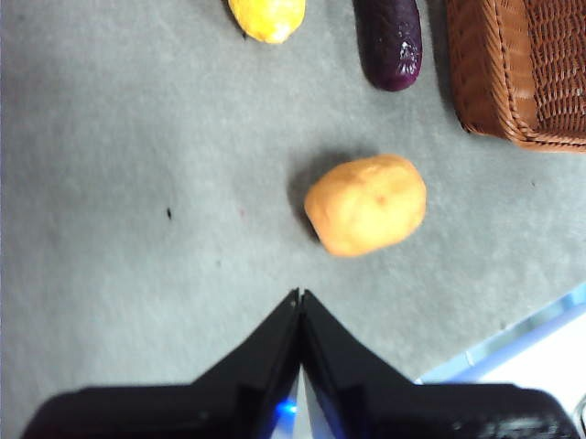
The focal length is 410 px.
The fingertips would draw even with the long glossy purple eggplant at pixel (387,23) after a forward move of 21.5 centimeters.
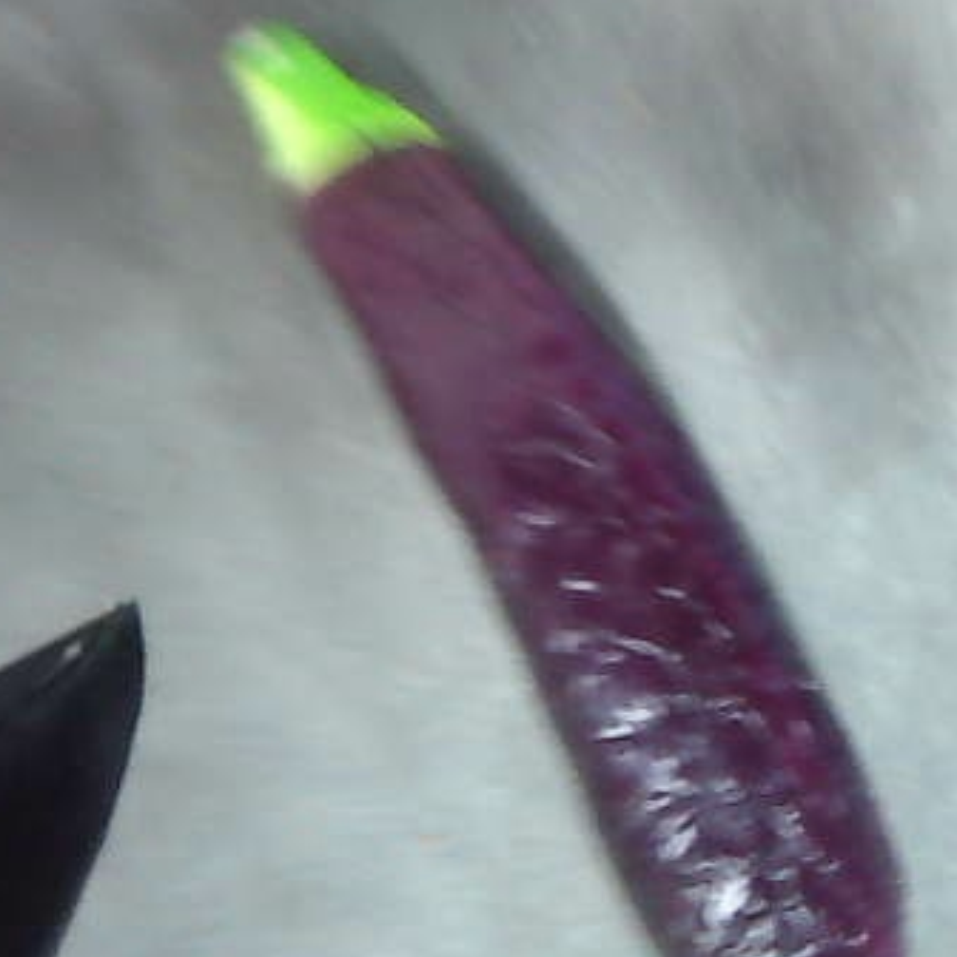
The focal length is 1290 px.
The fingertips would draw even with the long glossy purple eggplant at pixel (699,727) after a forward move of 3.7 centimeters.
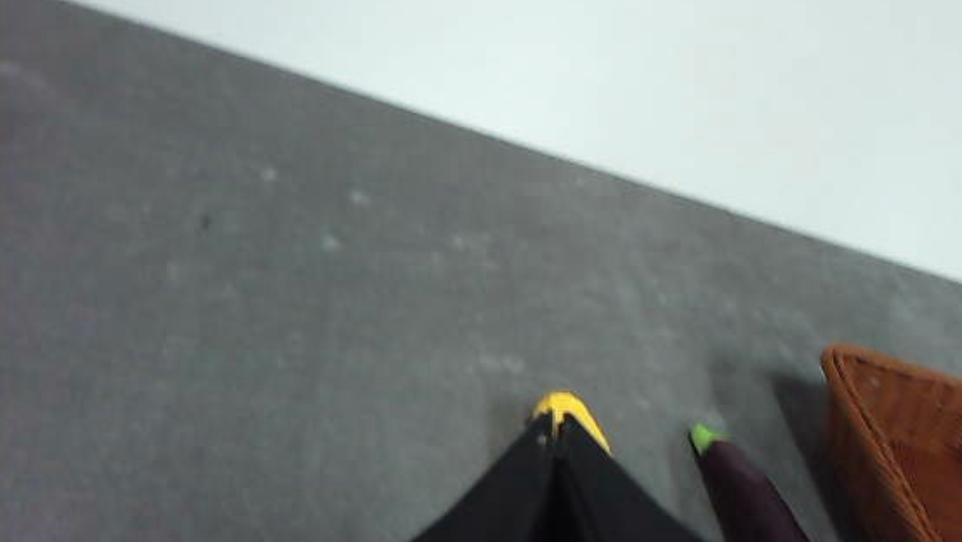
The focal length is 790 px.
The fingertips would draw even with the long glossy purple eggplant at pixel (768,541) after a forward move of 23.9 centimeters.
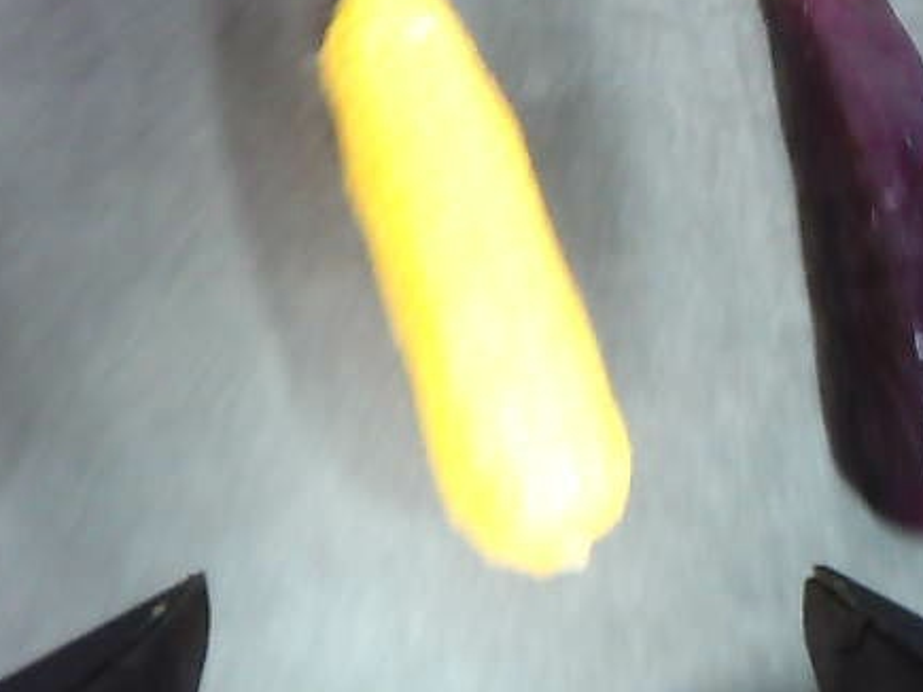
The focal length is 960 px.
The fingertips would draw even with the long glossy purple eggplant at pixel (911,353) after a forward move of 11.7 centimeters.
